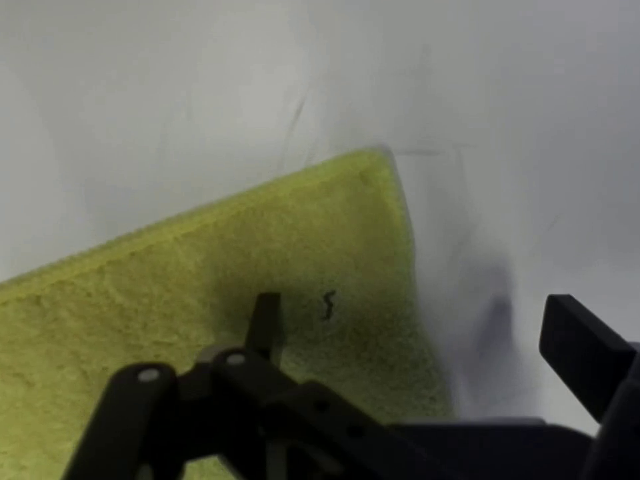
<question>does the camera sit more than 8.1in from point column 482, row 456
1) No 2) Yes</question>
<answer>1) No</answer>
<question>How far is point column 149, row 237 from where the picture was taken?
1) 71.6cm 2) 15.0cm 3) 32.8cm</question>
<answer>2) 15.0cm</answer>
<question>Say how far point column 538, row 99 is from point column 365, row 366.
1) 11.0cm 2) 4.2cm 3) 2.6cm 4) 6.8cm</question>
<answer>1) 11.0cm</answer>
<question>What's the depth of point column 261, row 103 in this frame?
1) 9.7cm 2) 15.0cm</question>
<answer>2) 15.0cm</answer>
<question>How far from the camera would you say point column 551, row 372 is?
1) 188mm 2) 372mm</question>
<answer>1) 188mm</answer>
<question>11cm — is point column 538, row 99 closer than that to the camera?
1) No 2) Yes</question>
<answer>1) No</answer>
